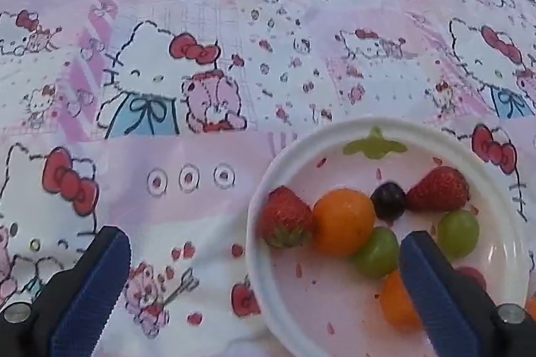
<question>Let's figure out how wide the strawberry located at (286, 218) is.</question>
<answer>0.031 meters</answer>
